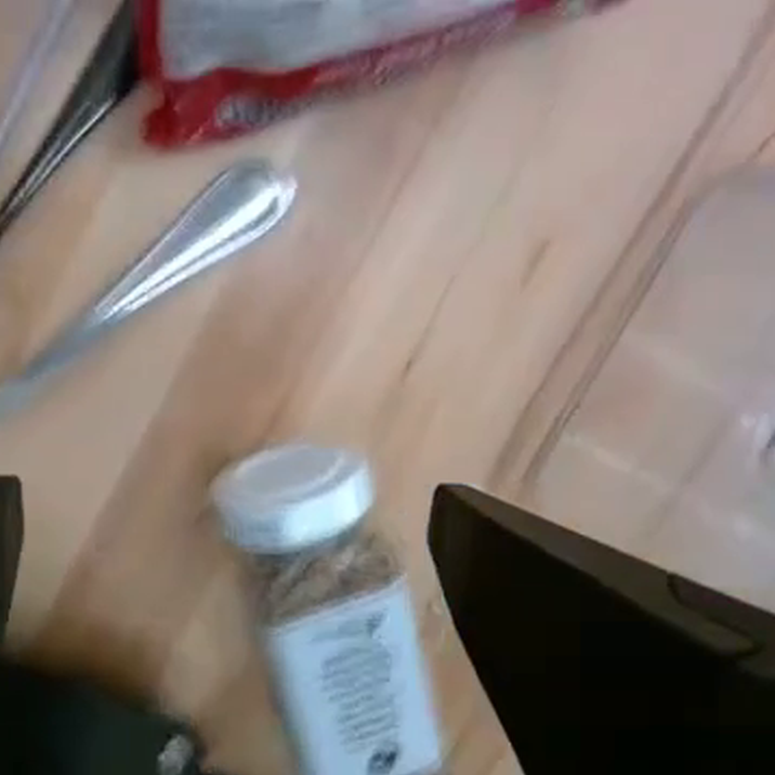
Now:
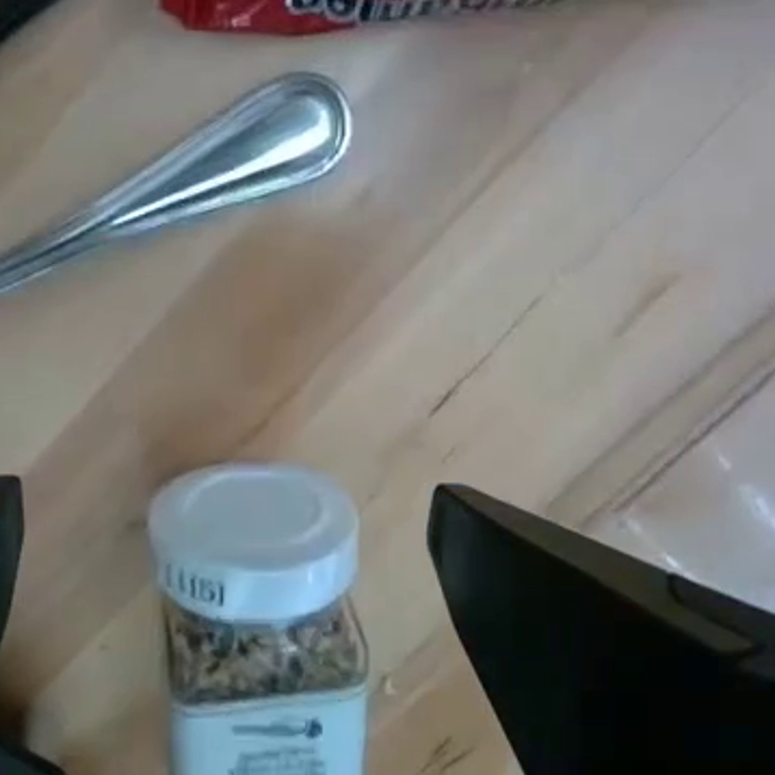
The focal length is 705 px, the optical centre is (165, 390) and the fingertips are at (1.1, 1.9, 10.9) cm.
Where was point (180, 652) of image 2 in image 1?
[259, 595]
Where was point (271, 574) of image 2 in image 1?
[312, 504]
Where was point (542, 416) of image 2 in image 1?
[488, 358]
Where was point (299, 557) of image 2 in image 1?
[330, 487]
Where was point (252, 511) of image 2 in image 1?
[287, 473]
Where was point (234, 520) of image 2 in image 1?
[274, 479]
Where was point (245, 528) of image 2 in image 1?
[283, 481]
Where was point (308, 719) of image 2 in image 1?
[365, 621]
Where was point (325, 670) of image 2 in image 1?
[368, 577]
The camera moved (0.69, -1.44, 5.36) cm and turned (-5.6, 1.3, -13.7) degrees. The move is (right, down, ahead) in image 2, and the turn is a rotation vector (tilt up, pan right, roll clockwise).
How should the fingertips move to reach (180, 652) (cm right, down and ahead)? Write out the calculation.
Same point in image 1: (259, 595)
Lens distortion: small
Without the rotation = (259, 595) rotated by (5.6, -1.3, 13.7) degrees = (199, 536)
Shift in y = 536 - 652 = -116 px
Pixels from centre = 536 - 390 = 146 px
Depth = (focal length × move down - pixels from centre × move ahead) / shift = (705 × (-1.44) - 146 × 5.36) / (-116) = (-1015.2 - 782.56) / (-116) = -1797.76 / (-116) = 15.5 cm
Right of the camera = (x - centre x) × depth / focal length = (180 - 165) × 15.5 / 705 = 0.3 cm
Down from the camera = (y - centre y) × depth / focal length = (652 - 390) × 15.5 / 705 = 5.8 cm
Offset = (right, down, depth) - fingertips = (0.3, 5.8, 15.5) - (1.1, 1.9, 10.9) = (-0.8, 3.9, 4.6) cm
Between the fingers? no
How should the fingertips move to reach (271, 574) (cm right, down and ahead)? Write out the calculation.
Same point in image 1: (312, 504)
Lens distortion: small
Without the rotation = (312, 504) rotated by (5.6, -1.3, 13.7) degrees = (271, 464)
Shift in y = 464 - 574 = -110 px
Pixels from centre = 464 - 390 = 74 px
Depth = (focal length × move down - pixels from centre × move ahead) / shift = (705 × (-1.44) - 74 × 5.36) / (-110) = (-1015.2 - 396.64) / (-110) = -1411.84 / (-110) = 12.8 cm
Right of the camera = (x - centre x) × depth / focal length = (271 - 165) × 12.8 / 705 = 1.9 cm
Down from the camera = (y - centre y) × depth / focal length = (574 - 390) × 12.8 / 705 = 3.3 cm
Offset = (right, down, depth) - fingertips = (1.9, 3.3, 12.8) - (1.1, 1.9, 10.9) = (0.8, 1.4, 1.9) cm
Between the fingers? no
